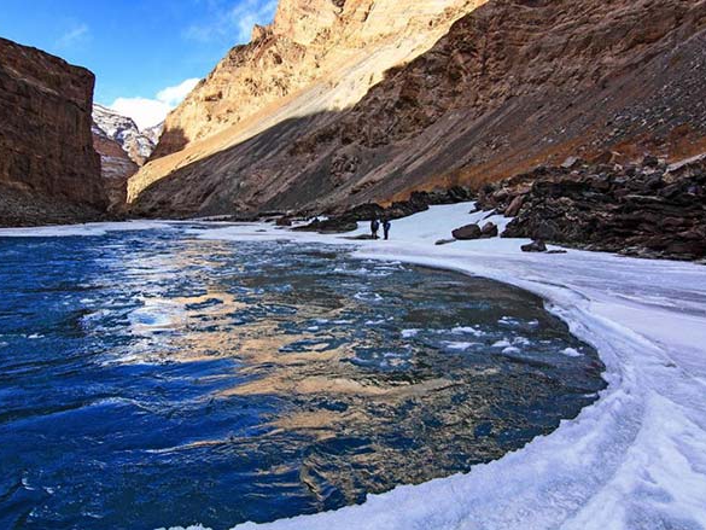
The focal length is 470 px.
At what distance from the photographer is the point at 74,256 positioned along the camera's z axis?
16.0 meters

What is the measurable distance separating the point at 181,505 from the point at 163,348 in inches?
125

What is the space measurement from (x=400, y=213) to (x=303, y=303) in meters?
19.7

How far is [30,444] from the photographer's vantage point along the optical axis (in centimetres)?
297

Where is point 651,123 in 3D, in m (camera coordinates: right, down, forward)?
(13.97, -6.62, 22.55)

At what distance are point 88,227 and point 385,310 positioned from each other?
34.4 meters

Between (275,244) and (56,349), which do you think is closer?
(56,349)

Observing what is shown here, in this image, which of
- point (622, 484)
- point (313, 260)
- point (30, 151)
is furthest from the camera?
point (30, 151)

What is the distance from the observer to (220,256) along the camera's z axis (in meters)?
16.4

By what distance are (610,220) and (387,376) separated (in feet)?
40.3

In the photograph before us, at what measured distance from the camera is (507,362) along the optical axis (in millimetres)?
4691

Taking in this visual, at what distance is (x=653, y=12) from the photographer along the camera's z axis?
32.7 meters

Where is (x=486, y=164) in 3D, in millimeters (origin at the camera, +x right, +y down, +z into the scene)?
(8960, -6711, 31954)

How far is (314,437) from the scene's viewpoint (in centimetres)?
314

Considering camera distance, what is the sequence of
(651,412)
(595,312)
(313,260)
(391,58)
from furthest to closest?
(391,58) → (313,260) → (595,312) → (651,412)

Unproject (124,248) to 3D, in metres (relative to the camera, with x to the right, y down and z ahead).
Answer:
(-9.84, -0.73, 20.24)

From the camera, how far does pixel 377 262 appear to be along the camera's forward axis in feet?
45.5

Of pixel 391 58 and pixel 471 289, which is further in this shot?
pixel 391 58

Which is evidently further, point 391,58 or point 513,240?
point 391,58

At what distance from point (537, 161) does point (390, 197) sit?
1314 centimetres

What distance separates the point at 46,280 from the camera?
10.3 meters

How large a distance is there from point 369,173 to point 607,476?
46.8m

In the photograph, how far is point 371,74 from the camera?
194ft
